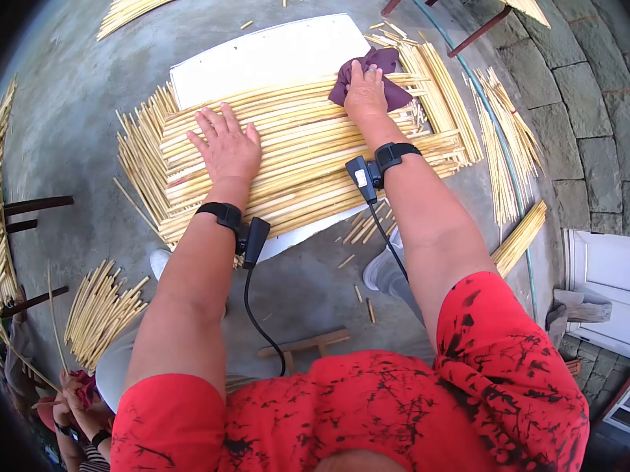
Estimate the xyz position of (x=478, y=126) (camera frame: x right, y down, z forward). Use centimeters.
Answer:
(63.1, -43.1, 71.7)

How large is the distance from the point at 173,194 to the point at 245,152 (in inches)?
5.59

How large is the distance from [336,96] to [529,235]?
1060 mm

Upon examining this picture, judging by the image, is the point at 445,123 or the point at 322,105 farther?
the point at 445,123

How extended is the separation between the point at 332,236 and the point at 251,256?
38.4 centimetres

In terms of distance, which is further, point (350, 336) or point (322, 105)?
point (350, 336)

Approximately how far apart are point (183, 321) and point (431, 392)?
21.7cm

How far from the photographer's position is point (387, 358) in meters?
0.228

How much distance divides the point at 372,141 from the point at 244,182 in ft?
0.624

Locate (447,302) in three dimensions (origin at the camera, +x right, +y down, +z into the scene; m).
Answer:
(0.120, 0.062, 0.192)

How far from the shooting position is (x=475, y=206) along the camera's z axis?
0.757 m

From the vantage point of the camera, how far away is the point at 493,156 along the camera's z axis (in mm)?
749

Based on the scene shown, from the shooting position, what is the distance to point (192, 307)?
0.194 metres

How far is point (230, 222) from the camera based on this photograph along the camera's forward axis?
11.27 inches

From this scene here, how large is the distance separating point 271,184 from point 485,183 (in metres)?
0.833

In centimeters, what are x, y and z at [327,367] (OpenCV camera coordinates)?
(1.1, 14.1, 23.2)

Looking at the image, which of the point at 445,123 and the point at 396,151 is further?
the point at 445,123

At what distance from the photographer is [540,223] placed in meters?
0.805

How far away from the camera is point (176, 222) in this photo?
350 millimetres

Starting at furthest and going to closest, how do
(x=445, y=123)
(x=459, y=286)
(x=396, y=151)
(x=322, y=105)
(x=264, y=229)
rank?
1. (x=445, y=123)
2. (x=322, y=105)
3. (x=264, y=229)
4. (x=396, y=151)
5. (x=459, y=286)

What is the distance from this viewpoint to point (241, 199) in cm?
32.2

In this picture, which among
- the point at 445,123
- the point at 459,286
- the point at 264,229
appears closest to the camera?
the point at 459,286

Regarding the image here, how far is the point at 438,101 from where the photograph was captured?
66.2 centimetres
